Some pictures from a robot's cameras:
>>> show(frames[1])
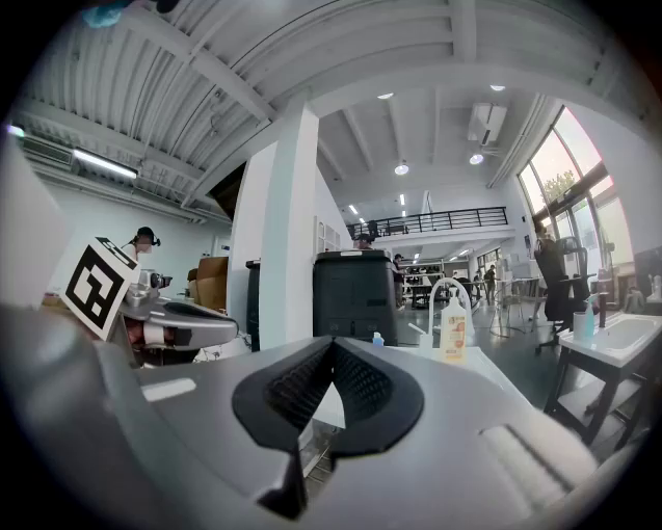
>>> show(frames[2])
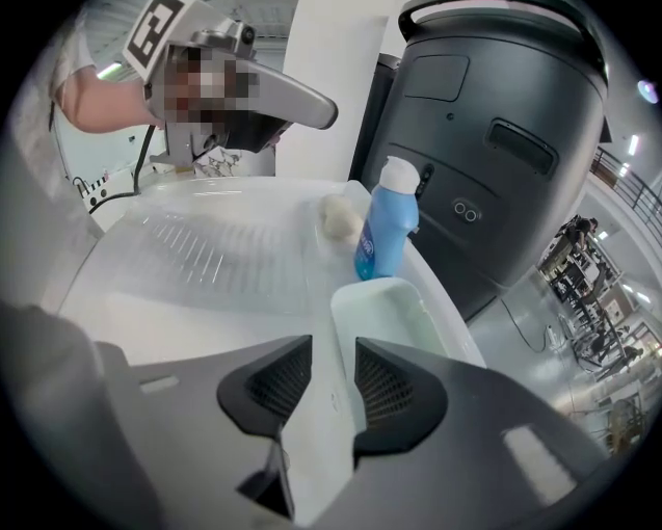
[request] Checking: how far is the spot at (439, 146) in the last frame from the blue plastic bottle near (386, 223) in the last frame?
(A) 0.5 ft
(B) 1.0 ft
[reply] (B)
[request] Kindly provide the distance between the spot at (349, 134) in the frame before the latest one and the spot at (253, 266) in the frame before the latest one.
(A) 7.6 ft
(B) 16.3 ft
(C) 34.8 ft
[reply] (B)
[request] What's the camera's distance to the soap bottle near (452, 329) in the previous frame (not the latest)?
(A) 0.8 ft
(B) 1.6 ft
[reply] (B)
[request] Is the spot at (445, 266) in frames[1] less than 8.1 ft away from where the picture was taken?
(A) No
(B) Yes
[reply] (A)
